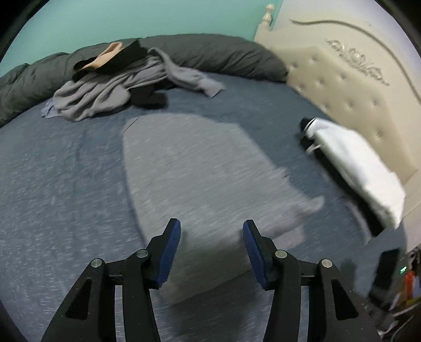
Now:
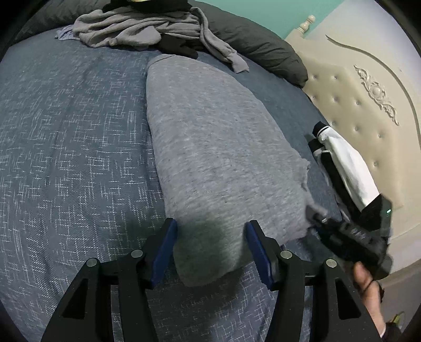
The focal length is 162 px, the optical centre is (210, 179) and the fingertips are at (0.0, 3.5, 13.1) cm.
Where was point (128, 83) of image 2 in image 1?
[111, 155]
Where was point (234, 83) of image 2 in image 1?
[198, 121]
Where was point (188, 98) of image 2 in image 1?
[154, 162]
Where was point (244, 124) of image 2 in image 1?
[206, 163]
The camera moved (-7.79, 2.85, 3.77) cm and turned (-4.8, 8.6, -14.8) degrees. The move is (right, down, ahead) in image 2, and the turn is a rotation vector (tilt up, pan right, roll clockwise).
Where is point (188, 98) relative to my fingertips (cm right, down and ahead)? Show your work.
Same point in image 1: (154, 162)
Lens distortion: small
Corrected for the turn = (154, 162) rotated by (4.8, -8.6, 14.8) degrees = (133, 128)
Disparity in x = 133 - 188 = -55 px
Pixels from centre = 133 - 210 = -77 px
Depth = (focal length * move right - pixels from centre * move ahead) / disparity = (162 * (-7.79) - (-77) * 3.77) / (-55) = (-1261.98 - (-290.29)) / (-55) = -971.69 / (-55) = 17.7 cm
Right of the camera ~ -2.6 cm
Down from the camera ~ -9.8 cm
From the fingertips = (right, down, depth) - fingertips = (-2.6, -9.8, 17.7) - (0.0, 3.5, 13.1) = (-2.6, -13.3, 4.6) cm
Between the fingers? no
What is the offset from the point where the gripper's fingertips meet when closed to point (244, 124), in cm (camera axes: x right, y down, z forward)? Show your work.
Same point in image 1: (206, 163)
Lens distortion: small
Corrected for the turn = (206, 163) rotated by (4.8, -8.6, 14.8) degrees = (188, 145)
Disparity in x = 188 - 244 = -56 px
Pixels from centre = 188 - 210 = -22 px
Depth = (focal length * move right - pixels from centre * move ahead) / disparity = (162 * (-7.79) - (-22) * 3.77) / (-56) = (-1261.98 - (-82.94)) / (-56) = -1179.04 / (-56) = 21.1 cm
Right of the camera ~ 4.7 cm
Down from the camera ~ -7.5 cm
From the fingertips = (right, down, depth) - fingertips = (4.7, -7.5, 21.1) - (0.0, 3.5, 13.1) = (4.7, -11.0, 8.0) cm
Between the fingers? no
